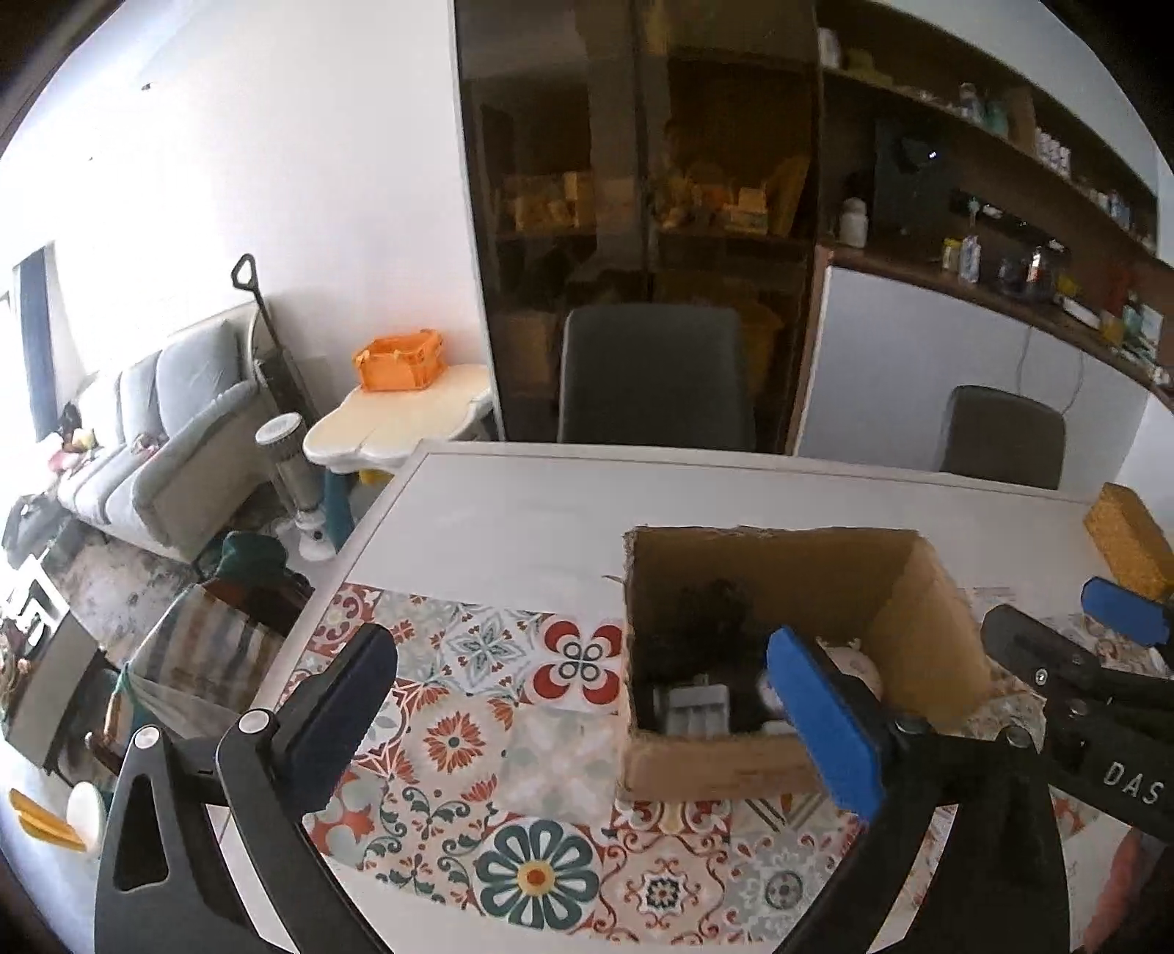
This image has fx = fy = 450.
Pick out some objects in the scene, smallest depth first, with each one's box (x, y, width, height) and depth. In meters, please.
1. patterned table runner: [282, 583, 761, 360], 0.299 m
2. cardboard box: [619, 528, 372, 274], 0.307 m
3. white bottle: [839, 197, 29, 52], 0.864 m
4. dark gray chair: [558, 304, 196, 147], 0.874 m
5. cardboard box: [737, 188, 31, 26], 0.894 m
6. cardboard box: [564, 172, 32, 59], 0.913 m
7. cardboard box: [723, 205, 46, 31], 0.917 m
8. cardboard box: [493, 310, 65, 87], 1.181 m
9. white side table: [303, 364, 189, 110], 1.239 m
10. orange plastic basket: [353, 329, 93, 62], 1.354 m

